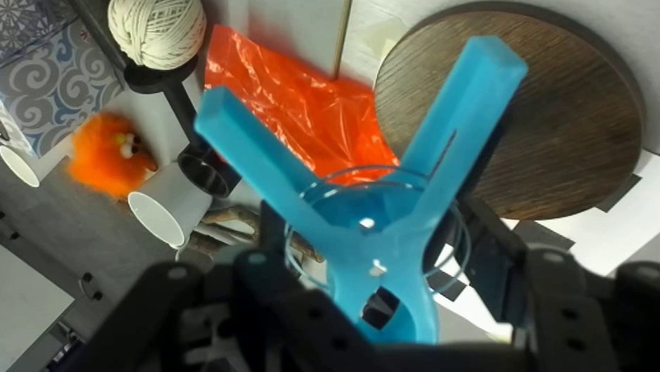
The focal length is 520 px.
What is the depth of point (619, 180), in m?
0.312
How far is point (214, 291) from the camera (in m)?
0.119
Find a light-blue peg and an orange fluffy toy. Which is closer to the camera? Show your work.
Light-blue peg: pixel (375, 245), depth: about 16.3 cm
Orange fluffy toy: pixel (108, 154), depth: about 65.2 cm
Comparison: 16.3 < 65.2
Closer: light-blue peg
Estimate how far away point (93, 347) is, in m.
0.093
